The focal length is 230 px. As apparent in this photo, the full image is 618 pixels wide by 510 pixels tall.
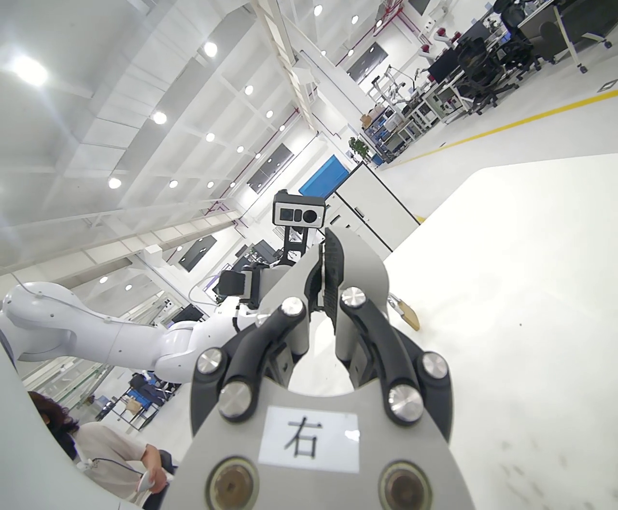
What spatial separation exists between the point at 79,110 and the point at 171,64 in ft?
4.023

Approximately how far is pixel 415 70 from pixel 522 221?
7179mm

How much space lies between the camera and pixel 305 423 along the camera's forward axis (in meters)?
0.060

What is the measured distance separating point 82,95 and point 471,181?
3734 millimetres

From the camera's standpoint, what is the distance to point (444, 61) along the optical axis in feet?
11.913

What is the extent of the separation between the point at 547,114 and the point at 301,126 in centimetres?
541.3

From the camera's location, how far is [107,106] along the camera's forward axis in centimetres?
253.3

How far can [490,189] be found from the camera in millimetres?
443

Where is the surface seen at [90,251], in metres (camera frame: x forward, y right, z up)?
(3.871, -4.014, -0.092)

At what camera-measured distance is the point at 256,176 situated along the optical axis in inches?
243.41

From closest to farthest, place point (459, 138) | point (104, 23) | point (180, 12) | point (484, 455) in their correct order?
point (484, 455)
point (104, 23)
point (180, 12)
point (459, 138)

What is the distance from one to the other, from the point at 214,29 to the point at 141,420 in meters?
6.729

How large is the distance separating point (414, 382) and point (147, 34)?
146.82 inches

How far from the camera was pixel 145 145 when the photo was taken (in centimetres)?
344.9

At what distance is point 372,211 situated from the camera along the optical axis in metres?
2.160

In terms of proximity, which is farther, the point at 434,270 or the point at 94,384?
the point at 94,384

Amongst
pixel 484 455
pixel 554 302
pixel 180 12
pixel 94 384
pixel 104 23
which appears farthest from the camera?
pixel 94 384

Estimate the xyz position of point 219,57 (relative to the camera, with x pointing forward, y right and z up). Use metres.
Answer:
(3.234, -1.377, 2.830)

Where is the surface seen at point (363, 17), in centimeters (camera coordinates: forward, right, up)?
(508.2, 123.5, 546.7)

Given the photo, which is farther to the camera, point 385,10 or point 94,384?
point 385,10

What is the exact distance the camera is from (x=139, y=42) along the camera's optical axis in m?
2.269

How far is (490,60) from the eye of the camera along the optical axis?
10.192ft

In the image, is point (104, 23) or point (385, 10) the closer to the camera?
point (104, 23)
